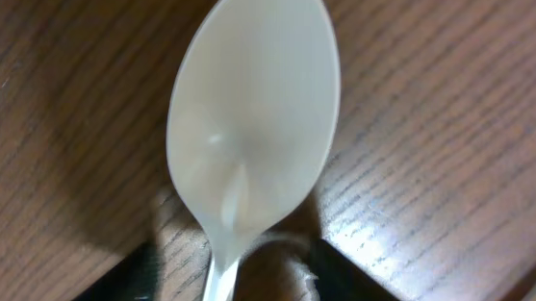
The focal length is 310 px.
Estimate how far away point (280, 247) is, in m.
0.09
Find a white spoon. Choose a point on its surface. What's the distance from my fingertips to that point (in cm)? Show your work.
Where the fingertips would meet: pixel (229, 266), depth ≈ 9.5 cm
White spoon: pixel (255, 100), depth ≈ 7.6 cm
Forward = object depth - fingertip depth = 7.6 - 9.5 = -1.9 cm
Right of the fingertips ≈ 0.6 cm
Down from the fingertips ≈ -4.7 cm
Total distance = √(forward² + right² + down²) = √((-1.9)² + 0.6² + (-4.7)²) = 5.1 cm
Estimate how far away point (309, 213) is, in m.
0.09
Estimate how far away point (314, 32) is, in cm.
7.1
